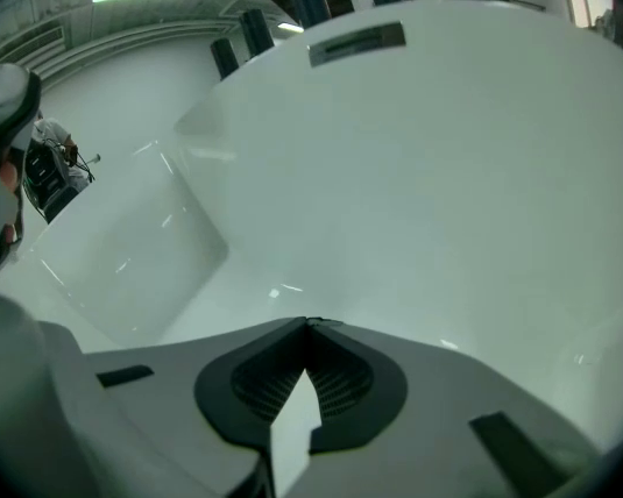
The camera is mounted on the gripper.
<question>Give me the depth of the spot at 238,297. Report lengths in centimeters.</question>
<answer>62.8 centimeters</answer>
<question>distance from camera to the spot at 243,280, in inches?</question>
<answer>25.1 inches</answer>
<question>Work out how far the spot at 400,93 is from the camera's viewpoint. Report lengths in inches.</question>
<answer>5.7 inches</answer>
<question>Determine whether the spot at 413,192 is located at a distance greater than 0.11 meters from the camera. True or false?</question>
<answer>true</answer>
